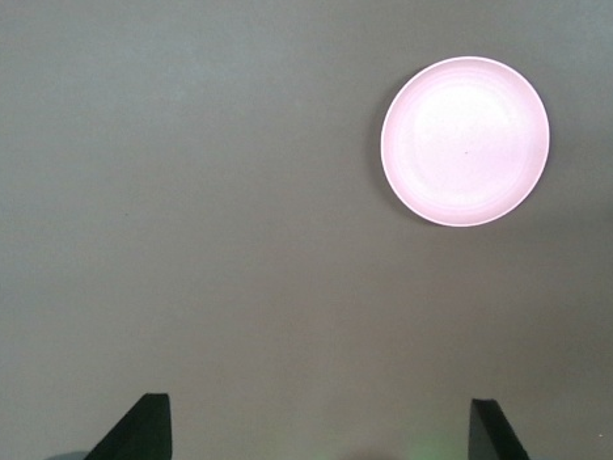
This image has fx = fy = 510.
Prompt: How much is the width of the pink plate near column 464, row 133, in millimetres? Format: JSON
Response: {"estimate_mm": 196}

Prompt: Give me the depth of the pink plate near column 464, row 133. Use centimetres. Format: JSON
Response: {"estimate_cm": 61.4}

